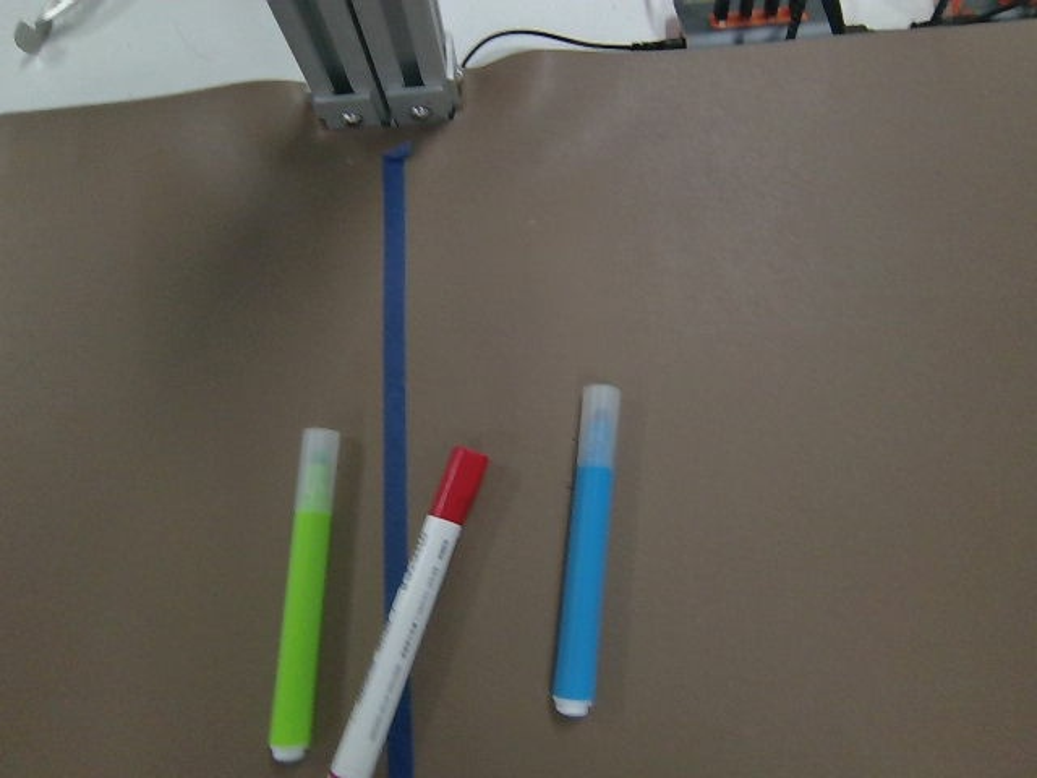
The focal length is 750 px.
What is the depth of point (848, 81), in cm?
36.2
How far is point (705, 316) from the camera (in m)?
0.334
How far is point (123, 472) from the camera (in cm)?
33.2
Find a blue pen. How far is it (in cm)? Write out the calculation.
Location: (574, 688)
Opposite edges: (571, 715), (601, 384)
Size in pixels = √((601 - 571)² + (715 - 384)²) = 332 px
Actual size ≈ 13.4 cm
Depth = focal length × actual size / size in pixels = 750 × 13.4 / 332 = 30.3 cm
